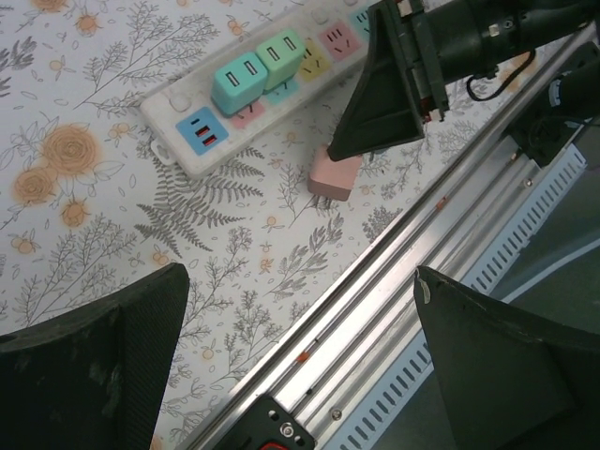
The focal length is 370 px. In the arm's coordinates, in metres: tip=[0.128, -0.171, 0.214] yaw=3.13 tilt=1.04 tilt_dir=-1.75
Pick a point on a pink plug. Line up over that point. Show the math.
Pink plug: pixel (335, 176)
Where the gripper would land: (243, 276)
Offset right in the picture ≈ 0.081 m
Offset up in the picture ≈ 0.094 m
Picture right, in the arm's axes = (cos(yaw), sin(yaw)) = (cos(3.13), sin(3.13)) = (-1.000, 0.012)
Picture up, in the arm's axes = (-sin(yaw), cos(yaw)) = (-0.012, -1.000)
Move = offset right · picture right + offset up · picture up = 0.081 · (-1.000, 0.012) + 0.094 · (-0.012, -1.000) = (-0.082, -0.093) m
New position = tip + move = (0.128, -0.171) + (-0.082, -0.093) = (0.046, -0.264) m
Distance to move = √((-0.082)² + (-0.093)²) = 0.124 m
Lined up before the move (within 0.02 m)? 0.124 ≥ 0.02, so no
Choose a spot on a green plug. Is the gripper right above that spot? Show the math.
Green plug: pixel (281, 54)
Where the gripper would land: (243, 276)
Offset right in the picture ≈ 0.018 m
Offset up in the picture ≈ 0.179 m
Picture right, in the arm's axes = (cos(yaw), sin(yaw)) = (cos(3.13), sin(3.13)) = (-1.000, 0.012)
Picture up, in the arm's axes = (-sin(yaw), cos(yaw)) = (-0.012, -1.000)
Move = offset right · picture right + offset up · picture up = 0.018 · (-1.000, 0.012) + 0.179 · (-0.012, -1.000) = (-0.020, -0.179) m
New position = tip + move = (0.128, -0.171) + (-0.020, -0.179) = (0.108, -0.350) m
Distance to move = √((-0.020)² + (-0.179)²) = 0.180 m
Lined up (within 0.02 m)? 0.180 ≥ 0.02, so no
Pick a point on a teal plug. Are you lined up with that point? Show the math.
Teal plug: pixel (239, 80)
Where the gripper would land: (243, 276)
Offset right in the picture ≈ -0.016 m
Offset up in the picture ≈ 0.151 m
Picture right, in the arm's axes = (cos(yaw), sin(yaw)) = (cos(3.13), sin(3.13)) = (-1.000, 0.012)
Picture up, in the arm's axes = (-sin(yaw), cos(yaw)) = (-0.012, -1.000)
Move = offset right · picture right + offset up · picture up = -0.016 · (-1.000, 0.012) + 0.151 · (-0.012, -1.000) = (0.014, -0.151) m
New position = tip + move = (0.128, -0.171) + (0.014, -0.151) = (0.142, -0.322) m
Distance to move = √(0.014² + (-0.151)²) = 0.152 m
Lined up (within 0.02 m)? 0.152 ≥ 0.02, so no
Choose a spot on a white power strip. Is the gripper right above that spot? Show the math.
White power strip: pixel (178, 131)
Where the gripper would land: (243, 276)
Offset right in the picture ≈ -0.062 m
Offset up in the picture ≈ 0.123 m
Picture right, in the arm's axes = (cos(yaw), sin(yaw)) = (cos(3.13), sin(3.13)) = (-1.000, 0.012)
Picture up, in the arm's axes = (-sin(yaw), cos(yaw)) = (-0.012, -1.000)
Move = offset right · picture right + offset up · picture up = -0.062 · (-1.000, 0.012) + 0.123 · (-0.012, -1.000) = (0.061, -0.124) m
New position = tip + move = (0.128, -0.171) + (0.061, -0.124) = (0.189, -0.295) m
Distance to move = √(0.061² + (-0.124)²) = 0.138 m
Lined up (within 0.02 m)? 0.138 ≥ 0.02, so no
